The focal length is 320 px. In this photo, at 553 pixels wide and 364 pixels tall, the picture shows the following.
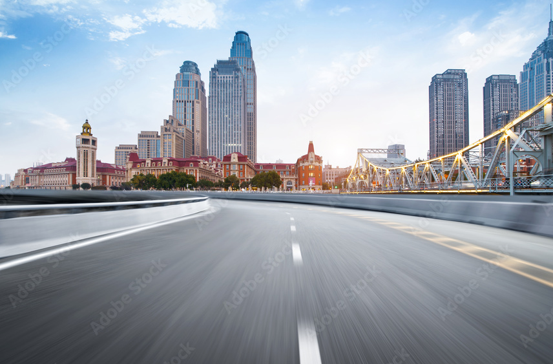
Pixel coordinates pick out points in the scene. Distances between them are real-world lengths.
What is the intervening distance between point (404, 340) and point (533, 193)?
90.5 feet

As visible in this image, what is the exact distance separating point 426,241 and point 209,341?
19.6ft

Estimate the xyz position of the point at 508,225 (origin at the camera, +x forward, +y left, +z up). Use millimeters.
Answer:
(8832, -6738, -1260)

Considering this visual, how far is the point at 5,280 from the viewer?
375 cm

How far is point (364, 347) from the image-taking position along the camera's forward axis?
2169mm

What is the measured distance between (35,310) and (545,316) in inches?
178

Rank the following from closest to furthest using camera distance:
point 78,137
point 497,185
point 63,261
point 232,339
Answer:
1. point 232,339
2. point 63,261
3. point 497,185
4. point 78,137

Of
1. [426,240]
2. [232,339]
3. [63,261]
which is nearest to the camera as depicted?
[232,339]

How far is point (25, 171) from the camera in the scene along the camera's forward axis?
207 feet

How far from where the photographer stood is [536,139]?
2888 centimetres

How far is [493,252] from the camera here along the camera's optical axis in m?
5.48

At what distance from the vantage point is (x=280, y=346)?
7.23ft

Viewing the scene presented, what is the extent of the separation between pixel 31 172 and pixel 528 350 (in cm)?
7720

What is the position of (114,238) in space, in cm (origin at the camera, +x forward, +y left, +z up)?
(721, 359, -127)

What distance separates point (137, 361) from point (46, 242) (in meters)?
4.96

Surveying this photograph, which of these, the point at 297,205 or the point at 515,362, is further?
the point at 297,205

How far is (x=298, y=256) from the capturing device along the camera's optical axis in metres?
5.37

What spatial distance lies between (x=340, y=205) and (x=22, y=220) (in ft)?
72.6

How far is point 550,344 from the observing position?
84.9 inches

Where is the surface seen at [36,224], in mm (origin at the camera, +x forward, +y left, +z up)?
(5688, 4133, -745)

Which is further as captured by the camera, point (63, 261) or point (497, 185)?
point (497, 185)

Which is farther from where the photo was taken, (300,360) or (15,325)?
(15,325)

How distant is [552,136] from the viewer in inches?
1014
